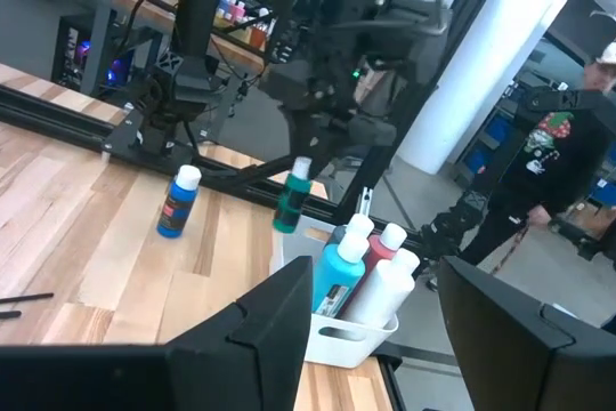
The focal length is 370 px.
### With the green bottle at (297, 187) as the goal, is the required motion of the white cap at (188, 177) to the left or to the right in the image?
Right.

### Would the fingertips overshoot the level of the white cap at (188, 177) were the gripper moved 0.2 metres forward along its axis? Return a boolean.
False

